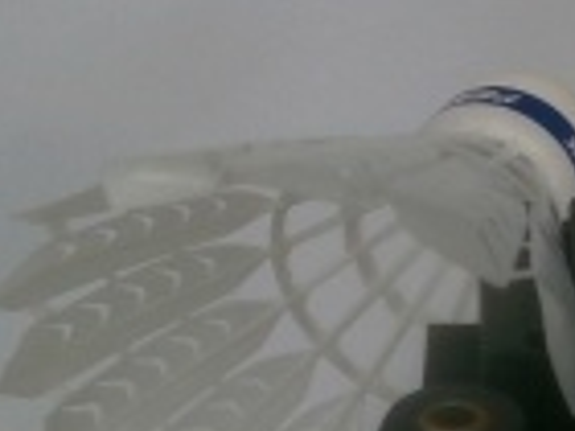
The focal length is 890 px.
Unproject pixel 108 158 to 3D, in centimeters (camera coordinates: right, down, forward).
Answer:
(-4.9, -1.6, 27.2)

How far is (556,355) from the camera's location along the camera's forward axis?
0.278ft

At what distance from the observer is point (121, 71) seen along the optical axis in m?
0.28

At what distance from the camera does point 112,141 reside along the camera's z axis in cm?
27.5

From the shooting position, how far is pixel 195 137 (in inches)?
10.95

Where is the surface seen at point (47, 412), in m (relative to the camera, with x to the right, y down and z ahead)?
(-0.059, 0.050, 0.243)

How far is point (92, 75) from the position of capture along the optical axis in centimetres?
28.2

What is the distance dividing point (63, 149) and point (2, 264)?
0.122ft

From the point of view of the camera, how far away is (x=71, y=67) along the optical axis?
28.3 centimetres

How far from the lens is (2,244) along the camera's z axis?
259 millimetres

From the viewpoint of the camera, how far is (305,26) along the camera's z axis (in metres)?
0.30

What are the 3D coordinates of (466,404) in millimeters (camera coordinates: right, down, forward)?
(15, 16, 76)

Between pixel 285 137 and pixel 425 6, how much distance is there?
74 mm

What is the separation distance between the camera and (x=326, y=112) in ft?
0.94
